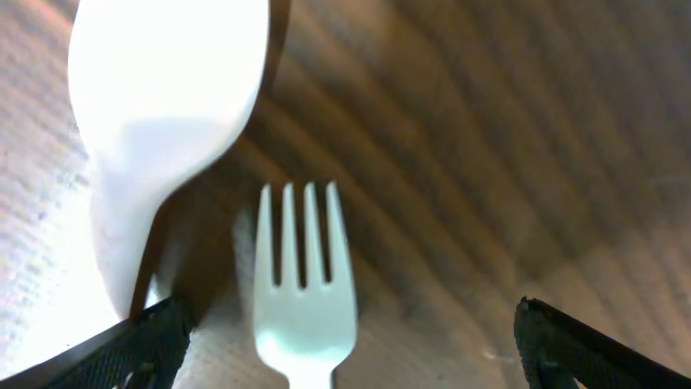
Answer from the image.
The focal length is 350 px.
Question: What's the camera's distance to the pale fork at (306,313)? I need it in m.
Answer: Around 0.089 m.

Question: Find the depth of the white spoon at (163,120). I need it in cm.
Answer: Around 7.4 cm.

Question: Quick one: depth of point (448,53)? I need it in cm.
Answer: Around 7.8 cm.

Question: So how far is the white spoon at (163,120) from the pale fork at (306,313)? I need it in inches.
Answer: Around 2.2 in.

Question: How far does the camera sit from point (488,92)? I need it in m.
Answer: Around 0.082 m.

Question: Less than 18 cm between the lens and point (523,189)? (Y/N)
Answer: Y.

